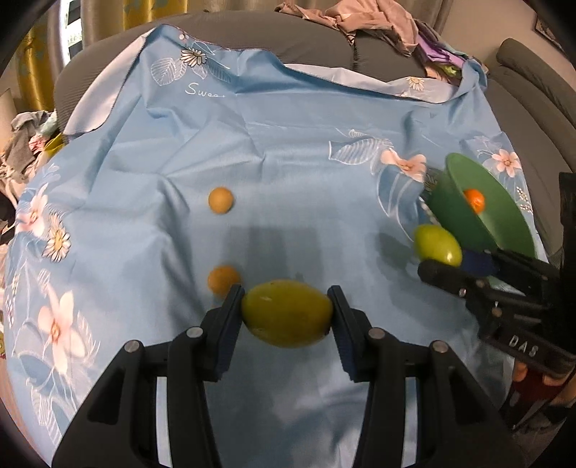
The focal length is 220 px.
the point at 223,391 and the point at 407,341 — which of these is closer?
the point at 223,391

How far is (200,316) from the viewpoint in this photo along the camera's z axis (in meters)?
0.152

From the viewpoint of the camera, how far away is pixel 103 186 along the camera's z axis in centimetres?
19.0

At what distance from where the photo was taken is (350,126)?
1.147 feet

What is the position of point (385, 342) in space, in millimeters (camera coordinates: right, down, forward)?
(35, 39, 68)

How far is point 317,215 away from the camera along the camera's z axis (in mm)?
232

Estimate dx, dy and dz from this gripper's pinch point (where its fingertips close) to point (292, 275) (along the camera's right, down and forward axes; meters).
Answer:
(0.004, 0.000, 0.063)

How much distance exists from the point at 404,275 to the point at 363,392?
0.409 feet

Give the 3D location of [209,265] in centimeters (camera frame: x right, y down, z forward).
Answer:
(-7.0, 2.6, 18.5)

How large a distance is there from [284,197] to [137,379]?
214mm

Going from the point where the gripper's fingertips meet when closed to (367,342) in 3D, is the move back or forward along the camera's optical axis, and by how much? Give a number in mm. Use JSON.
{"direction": "back", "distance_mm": 60}

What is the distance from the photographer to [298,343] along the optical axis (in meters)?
0.092

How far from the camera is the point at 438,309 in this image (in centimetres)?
18.4

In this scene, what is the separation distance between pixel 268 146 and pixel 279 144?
1.5 centimetres

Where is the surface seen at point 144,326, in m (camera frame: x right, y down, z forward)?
(-0.117, 0.074, 0.140)

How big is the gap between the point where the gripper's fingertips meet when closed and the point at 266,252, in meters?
0.077

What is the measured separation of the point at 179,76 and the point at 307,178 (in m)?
0.350

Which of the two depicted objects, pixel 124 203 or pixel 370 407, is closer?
pixel 370 407

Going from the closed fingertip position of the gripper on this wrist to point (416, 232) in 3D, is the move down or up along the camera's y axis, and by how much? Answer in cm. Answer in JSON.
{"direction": "up", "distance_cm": 3.7}

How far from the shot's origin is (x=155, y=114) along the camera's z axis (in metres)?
0.286

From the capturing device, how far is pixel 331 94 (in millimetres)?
429

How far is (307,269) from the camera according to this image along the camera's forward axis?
0.649ft

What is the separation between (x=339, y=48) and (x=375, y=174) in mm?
405

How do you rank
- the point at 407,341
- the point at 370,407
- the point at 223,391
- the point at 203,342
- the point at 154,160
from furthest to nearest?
the point at 154,160 > the point at 407,341 > the point at 223,391 > the point at 203,342 > the point at 370,407

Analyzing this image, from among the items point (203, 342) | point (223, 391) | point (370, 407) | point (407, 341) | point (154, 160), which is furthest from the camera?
point (154, 160)

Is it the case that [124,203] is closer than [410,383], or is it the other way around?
[410,383]

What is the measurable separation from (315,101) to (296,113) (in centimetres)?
8.6
